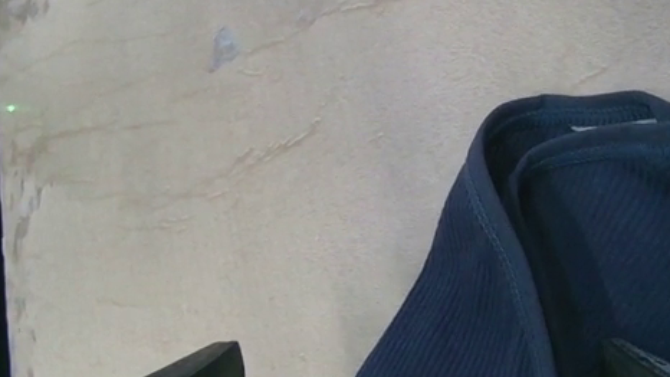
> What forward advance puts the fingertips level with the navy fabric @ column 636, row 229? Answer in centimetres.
1.6 centimeters.
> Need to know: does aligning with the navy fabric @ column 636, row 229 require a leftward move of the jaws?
Nope.
